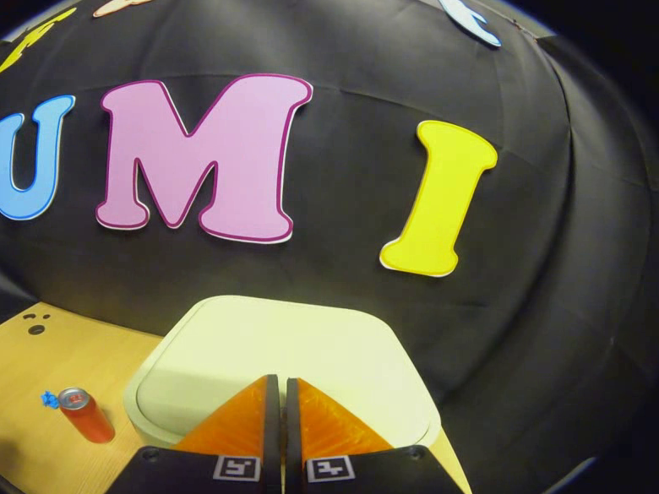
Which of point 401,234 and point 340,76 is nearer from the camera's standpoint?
point 340,76

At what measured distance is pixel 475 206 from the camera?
0.414 meters

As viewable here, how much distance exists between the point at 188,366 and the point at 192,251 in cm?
28.5

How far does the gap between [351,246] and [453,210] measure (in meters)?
0.185

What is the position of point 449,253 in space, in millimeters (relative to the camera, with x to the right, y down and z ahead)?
(212, 9, 444)

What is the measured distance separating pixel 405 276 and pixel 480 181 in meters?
0.230

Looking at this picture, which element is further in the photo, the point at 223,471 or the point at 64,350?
the point at 64,350

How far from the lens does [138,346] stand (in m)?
0.458

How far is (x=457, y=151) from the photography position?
0.371 meters

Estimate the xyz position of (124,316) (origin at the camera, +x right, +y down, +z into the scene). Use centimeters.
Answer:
(-45.2, 17.0, 46.0)

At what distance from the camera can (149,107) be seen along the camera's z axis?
0.289 m

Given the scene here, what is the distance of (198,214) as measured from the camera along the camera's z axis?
0.369 meters

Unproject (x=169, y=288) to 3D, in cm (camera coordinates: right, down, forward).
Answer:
(-28.5, 8.1, 42.2)

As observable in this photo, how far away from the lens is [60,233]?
0.335m

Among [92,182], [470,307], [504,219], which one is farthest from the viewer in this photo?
[470,307]

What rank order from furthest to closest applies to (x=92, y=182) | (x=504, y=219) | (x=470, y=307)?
1. (x=470, y=307)
2. (x=504, y=219)
3. (x=92, y=182)

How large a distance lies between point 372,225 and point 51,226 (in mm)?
614

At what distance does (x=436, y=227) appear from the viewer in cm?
42.1

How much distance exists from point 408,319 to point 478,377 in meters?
0.311

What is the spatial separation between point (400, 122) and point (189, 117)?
11.89 inches

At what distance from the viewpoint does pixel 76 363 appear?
12.81 inches

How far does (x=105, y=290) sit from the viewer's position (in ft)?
1.366
